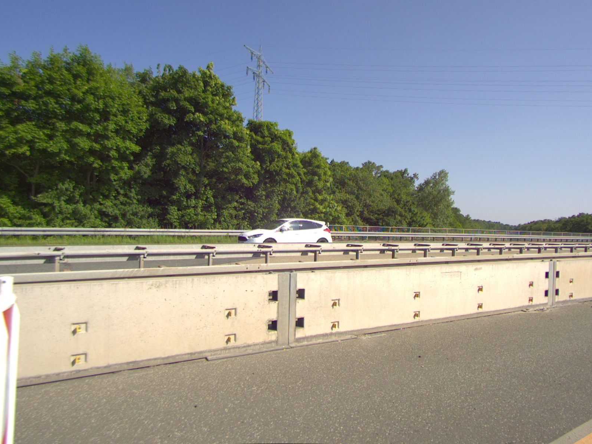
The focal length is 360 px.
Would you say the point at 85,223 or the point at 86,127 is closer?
the point at 86,127

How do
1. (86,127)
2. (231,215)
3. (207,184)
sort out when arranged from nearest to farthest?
1. (86,127)
2. (207,184)
3. (231,215)

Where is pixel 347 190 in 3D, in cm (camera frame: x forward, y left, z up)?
(5242, -730, 434)

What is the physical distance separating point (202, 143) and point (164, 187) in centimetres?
581

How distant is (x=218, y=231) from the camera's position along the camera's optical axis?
68.7ft

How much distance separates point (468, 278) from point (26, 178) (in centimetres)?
2330

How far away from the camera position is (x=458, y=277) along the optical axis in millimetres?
6016

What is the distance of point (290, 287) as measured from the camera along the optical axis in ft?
14.6

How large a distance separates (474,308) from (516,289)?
1289 mm

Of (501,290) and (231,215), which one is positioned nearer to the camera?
(501,290)

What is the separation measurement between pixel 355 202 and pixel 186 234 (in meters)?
29.9

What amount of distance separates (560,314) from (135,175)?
2042 centimetres

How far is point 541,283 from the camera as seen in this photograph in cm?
719

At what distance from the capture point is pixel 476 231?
34469 mm

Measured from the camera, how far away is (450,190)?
2731 inches

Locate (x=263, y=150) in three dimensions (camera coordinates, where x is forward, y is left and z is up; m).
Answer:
(25.77, 2.34, 4.90)

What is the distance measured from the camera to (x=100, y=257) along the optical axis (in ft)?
21.9

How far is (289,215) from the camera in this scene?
27536 mm

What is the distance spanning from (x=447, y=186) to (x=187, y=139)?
53835 millimetres

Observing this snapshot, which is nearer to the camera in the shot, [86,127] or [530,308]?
[530,308]

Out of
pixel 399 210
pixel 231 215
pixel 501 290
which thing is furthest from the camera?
pixel 399 210

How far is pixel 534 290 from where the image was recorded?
23.7 ft

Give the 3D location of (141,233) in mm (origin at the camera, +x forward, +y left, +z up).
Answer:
(20838, 8948, -632)
